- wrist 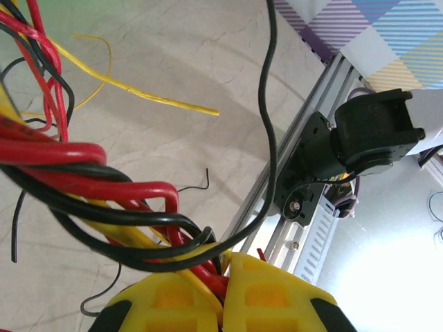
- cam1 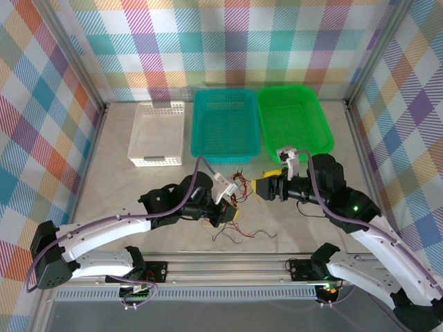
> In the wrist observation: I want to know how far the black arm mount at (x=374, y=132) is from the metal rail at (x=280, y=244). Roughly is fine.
17 centimetres
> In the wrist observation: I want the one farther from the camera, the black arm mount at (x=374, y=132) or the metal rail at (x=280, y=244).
the metal rail
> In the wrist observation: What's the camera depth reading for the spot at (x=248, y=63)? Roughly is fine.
43 centimetres
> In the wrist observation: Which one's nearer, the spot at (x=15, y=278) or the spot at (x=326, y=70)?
the spot at (x=15, y=278)
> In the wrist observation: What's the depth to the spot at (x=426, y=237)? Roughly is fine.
52 centimetres
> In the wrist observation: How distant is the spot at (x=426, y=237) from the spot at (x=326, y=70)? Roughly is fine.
38 centimetres
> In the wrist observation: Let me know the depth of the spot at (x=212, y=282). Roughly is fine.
7 centimetres
